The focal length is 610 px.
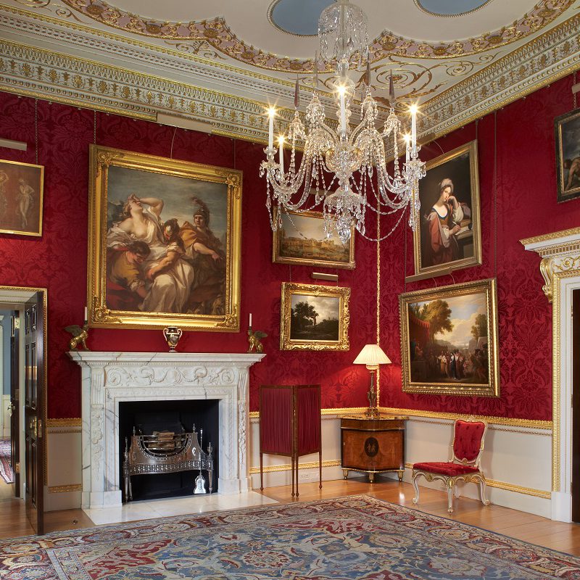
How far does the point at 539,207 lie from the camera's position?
726 cm

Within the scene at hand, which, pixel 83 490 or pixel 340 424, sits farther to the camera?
pixel 340 424

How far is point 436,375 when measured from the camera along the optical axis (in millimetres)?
8555

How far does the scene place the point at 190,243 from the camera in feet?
27.4

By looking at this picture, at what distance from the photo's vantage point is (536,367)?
7.20m

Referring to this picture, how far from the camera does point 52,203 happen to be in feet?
24.8

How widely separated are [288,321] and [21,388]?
3.68 metres

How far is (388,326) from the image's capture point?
9.63 meters

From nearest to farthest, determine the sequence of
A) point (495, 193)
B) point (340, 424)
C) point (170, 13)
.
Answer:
point (170, 13), point (495, 193), point (340, 424)

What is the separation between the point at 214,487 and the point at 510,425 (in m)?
3.88

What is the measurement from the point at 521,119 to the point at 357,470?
17.2 ft

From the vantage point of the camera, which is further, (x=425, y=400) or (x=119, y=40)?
(x=425, y=400)

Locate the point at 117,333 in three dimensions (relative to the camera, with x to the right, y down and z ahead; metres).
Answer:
(-2.20, 0.55, 7.84)

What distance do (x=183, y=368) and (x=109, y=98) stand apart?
3.61m

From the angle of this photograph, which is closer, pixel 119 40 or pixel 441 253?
pixel 119 40

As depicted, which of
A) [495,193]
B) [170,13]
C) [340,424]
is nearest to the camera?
[170,13]

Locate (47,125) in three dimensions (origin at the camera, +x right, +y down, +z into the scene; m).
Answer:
(-3.00, -2.03, 7.60)

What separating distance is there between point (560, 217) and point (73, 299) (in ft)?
19.2

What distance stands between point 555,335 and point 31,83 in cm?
684

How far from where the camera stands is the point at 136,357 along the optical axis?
7.65 m

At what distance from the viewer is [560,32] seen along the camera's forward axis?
681cm

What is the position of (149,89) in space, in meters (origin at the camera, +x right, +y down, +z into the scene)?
(-1.84, -2.63, 8.08)

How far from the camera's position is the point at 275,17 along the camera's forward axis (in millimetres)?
6625
